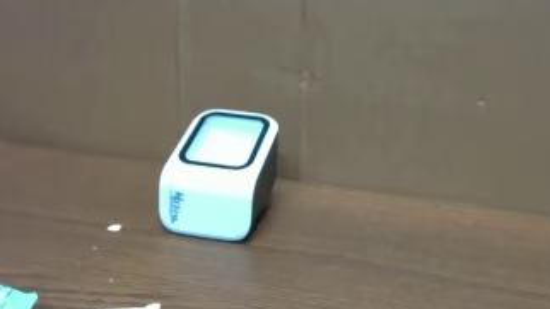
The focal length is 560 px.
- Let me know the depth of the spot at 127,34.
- 68.1 cm.
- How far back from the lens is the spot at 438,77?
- 58.3 cm.
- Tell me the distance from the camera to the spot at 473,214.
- 58.2 cm.
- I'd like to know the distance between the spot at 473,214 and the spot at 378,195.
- 11.0 cm.
